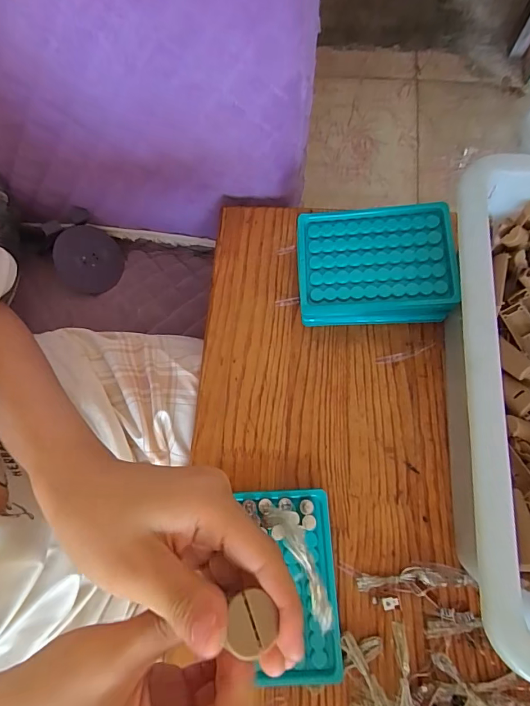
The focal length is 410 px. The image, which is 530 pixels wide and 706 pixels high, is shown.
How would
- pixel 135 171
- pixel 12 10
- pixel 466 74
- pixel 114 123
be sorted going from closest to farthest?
pixel 12 10, pixel 114 123, pixel 135 171, pixel 466 74

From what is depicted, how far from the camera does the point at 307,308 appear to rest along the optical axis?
1.160ft

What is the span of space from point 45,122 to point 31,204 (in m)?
0.138

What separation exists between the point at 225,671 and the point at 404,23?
4.861ft

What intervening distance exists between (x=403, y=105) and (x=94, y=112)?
1.014 meters

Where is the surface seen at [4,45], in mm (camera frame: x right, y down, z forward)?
(-215, -254, 334)

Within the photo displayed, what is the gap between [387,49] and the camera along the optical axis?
1124 mm

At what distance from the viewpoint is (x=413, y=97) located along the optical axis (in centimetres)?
110.3

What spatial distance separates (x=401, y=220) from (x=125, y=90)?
0.268m

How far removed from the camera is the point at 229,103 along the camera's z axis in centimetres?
35.1

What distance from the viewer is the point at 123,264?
0.524m

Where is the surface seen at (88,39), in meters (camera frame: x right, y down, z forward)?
(-0.140, -0.249, 0.321)

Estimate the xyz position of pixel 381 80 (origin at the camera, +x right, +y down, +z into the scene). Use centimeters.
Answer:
(32.0, -74.5, 111.2)

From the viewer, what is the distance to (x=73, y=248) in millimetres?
487

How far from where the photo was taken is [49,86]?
0.360 metres

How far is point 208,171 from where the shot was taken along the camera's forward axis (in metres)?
0.422

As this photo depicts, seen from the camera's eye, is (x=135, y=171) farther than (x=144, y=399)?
Yes

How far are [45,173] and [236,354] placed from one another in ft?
0.985

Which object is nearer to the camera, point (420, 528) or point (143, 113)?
point (420, 528)

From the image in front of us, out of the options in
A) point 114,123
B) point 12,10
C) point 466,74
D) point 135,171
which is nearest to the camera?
point 12,10

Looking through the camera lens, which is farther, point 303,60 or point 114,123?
point 114,123

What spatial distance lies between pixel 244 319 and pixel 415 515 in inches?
9.03

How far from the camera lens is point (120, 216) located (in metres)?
0.498
